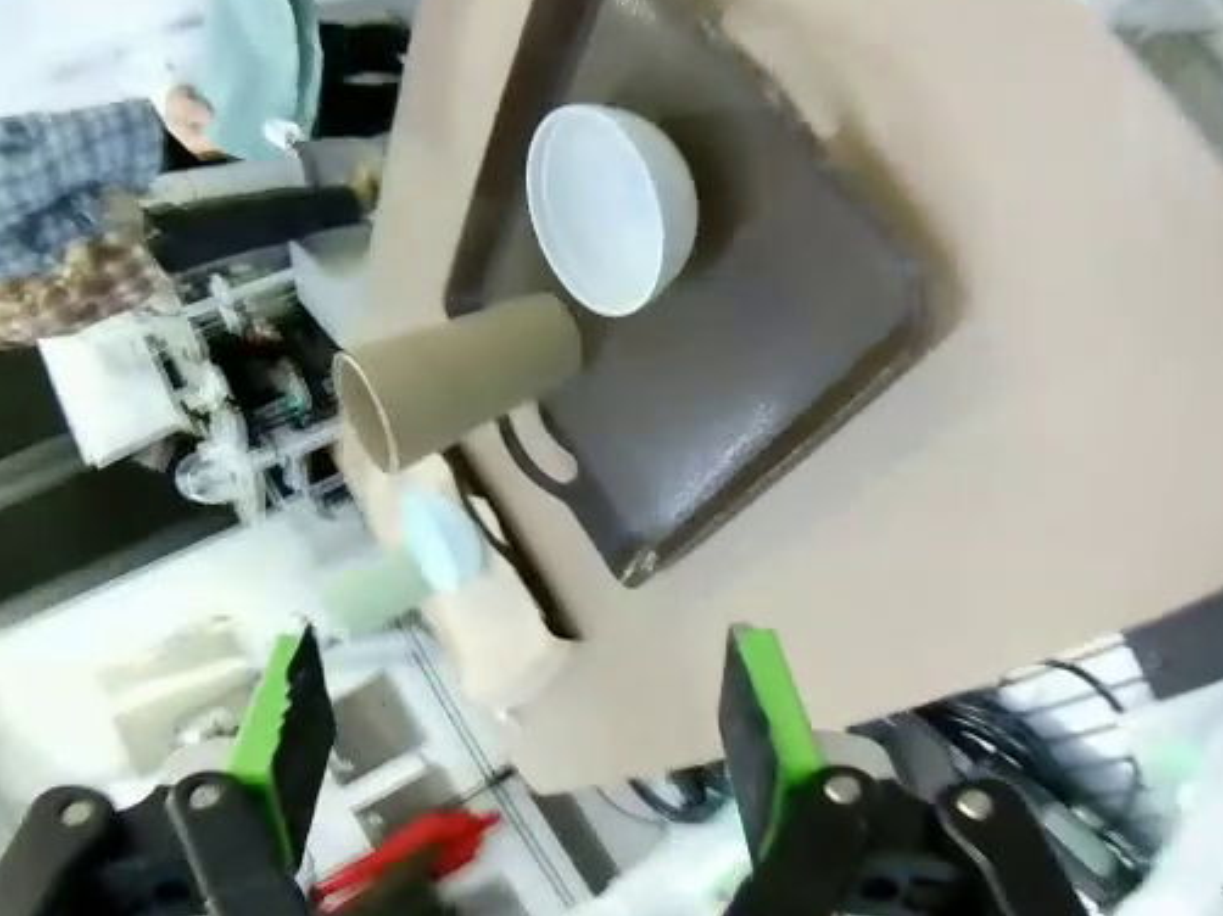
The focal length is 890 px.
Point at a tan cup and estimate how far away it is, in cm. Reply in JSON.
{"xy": [451, 376], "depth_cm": 56.0}
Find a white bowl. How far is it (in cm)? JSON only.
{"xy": [607, 208], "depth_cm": 50.0}
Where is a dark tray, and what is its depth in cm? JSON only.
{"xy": [790, 361], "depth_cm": 45.5}
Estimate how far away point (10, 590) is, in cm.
419.6
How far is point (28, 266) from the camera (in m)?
2.105
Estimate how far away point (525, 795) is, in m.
4.425
